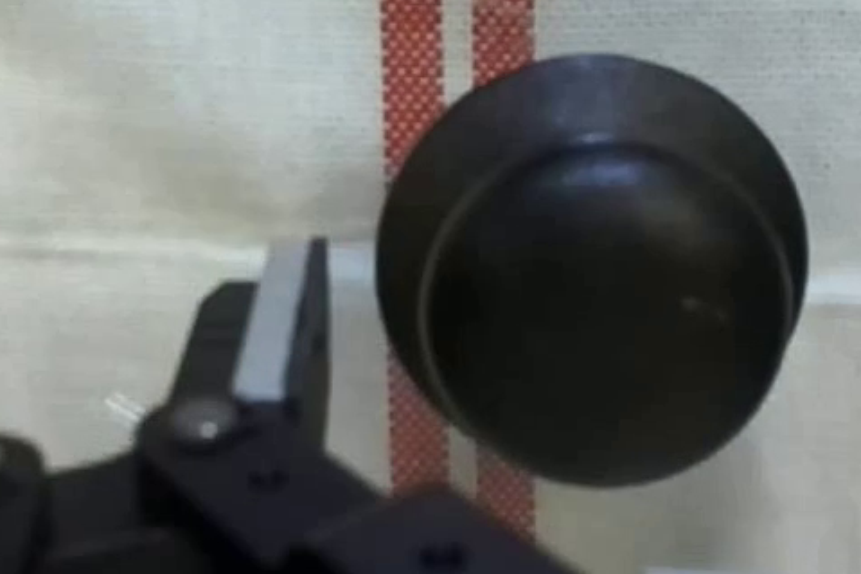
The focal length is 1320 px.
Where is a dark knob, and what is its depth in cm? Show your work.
Location: (588, 231)
Opposite edges: (410, 153), (775, 373)
Apparent size = √((775 - 410)² + (373 - 153)²) = 426 px
Physical size ≈ 5.3 cm
Distance from the camera = focal length · physical size / apparent size = 1320 · 5.3 / 426 = 16.4 cm
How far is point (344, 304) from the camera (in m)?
0.22
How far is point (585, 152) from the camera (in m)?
0.16
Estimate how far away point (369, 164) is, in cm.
21.3
